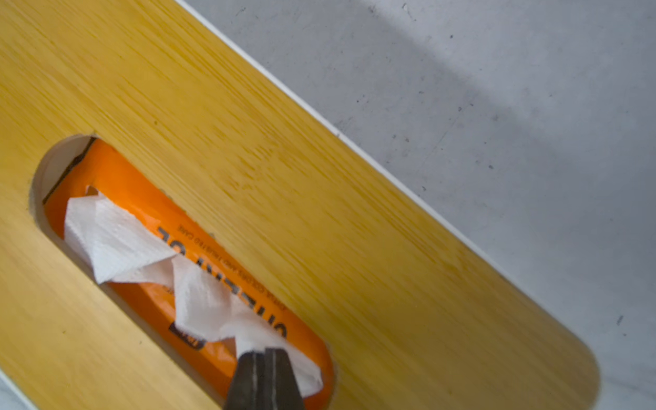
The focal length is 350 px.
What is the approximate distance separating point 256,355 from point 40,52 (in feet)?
0.350

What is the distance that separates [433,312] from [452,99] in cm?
12.2

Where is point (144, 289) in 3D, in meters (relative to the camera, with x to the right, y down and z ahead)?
(-0.061, 0.026, 0.111)

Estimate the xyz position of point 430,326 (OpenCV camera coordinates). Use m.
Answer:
(0.027, 0.030, 0.108)

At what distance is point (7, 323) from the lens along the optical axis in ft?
0.338

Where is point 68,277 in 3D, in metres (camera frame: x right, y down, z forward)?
(-0.083, 0.022, 0.102)

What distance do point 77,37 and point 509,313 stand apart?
0.145 meters

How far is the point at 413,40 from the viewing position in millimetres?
189

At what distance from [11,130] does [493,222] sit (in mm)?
214

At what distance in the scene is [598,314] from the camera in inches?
8.20

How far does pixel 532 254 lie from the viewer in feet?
0.669

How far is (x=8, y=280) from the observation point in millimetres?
101

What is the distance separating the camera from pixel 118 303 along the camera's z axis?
4.13 inches

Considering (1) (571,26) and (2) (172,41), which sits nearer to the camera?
(2) (172,41)

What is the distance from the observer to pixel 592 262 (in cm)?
20.5

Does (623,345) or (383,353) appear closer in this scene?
(383,353)

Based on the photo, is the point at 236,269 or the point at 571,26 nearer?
the point at 236,269

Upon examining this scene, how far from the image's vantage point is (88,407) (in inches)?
4.22

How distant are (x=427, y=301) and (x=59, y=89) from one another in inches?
4.90

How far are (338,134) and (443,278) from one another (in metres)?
0.047

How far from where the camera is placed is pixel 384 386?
10.9cm
